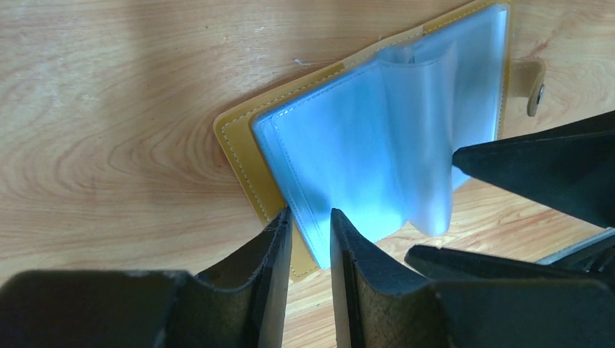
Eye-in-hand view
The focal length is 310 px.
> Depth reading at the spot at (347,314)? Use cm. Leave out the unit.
7.0
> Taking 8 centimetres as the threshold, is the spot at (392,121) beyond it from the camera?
Yep.
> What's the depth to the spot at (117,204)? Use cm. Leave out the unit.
11.8
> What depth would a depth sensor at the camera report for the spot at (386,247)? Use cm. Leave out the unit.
20.3
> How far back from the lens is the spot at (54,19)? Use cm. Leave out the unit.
8.9
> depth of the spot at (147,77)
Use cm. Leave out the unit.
10.5
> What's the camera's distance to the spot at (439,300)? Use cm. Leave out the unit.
3.1
